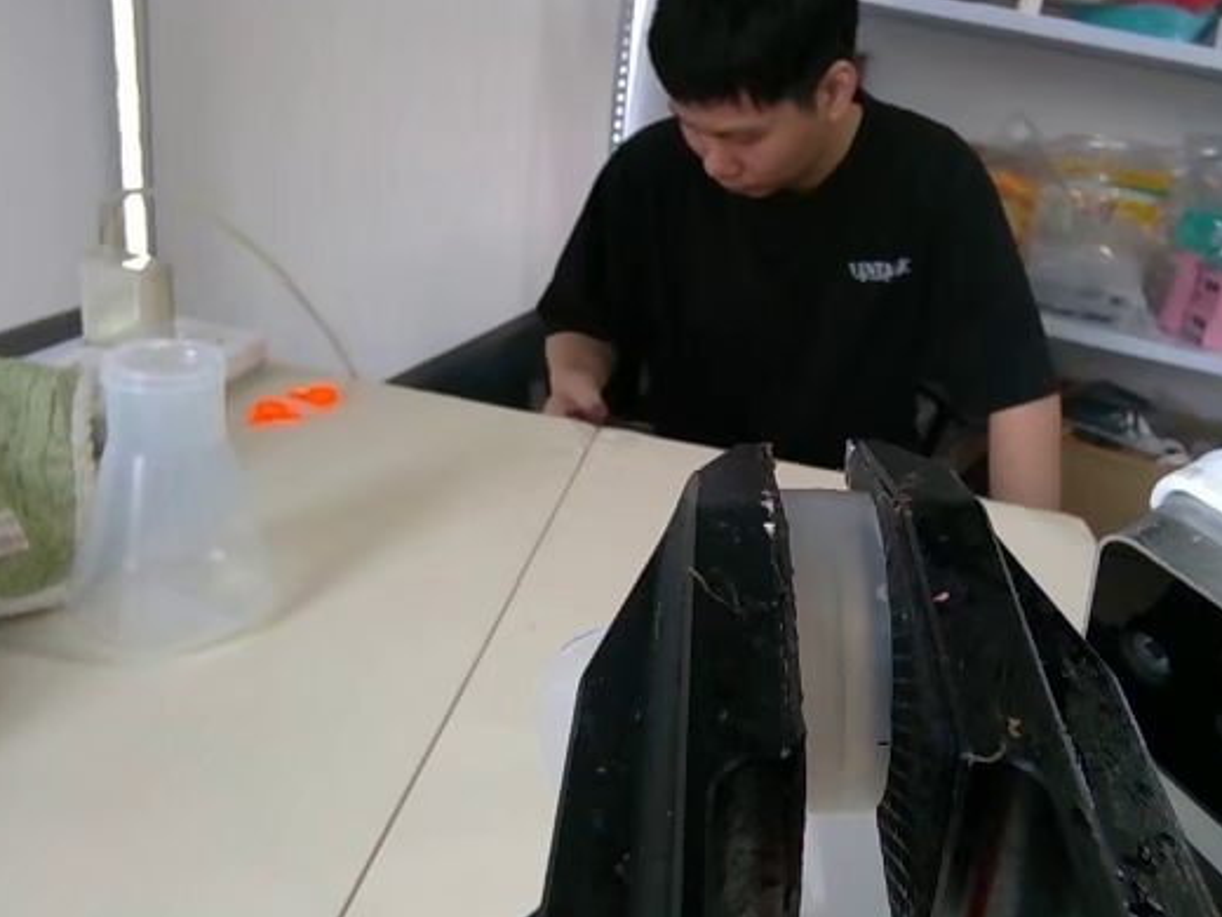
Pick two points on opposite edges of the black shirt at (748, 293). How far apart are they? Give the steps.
Physical size ≈ 47.9 cm
Edge pixels: (588, 335), (1007, 227)
Apparent size = √((1007 - 588)² + (335 - 227)²) = 433 px
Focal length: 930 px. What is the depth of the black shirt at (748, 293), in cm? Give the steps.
Depth = focal length × physical size / apparent size = 930 × 47.9 / 433 = 102.9 cm
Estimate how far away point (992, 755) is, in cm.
6.0
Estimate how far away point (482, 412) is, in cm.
72.5
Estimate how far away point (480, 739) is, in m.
0.40
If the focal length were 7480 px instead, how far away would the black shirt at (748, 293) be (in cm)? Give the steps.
Depth = focal length × physical size / apparent size = 7480 × 47.9 / 433 = 827.5 cm
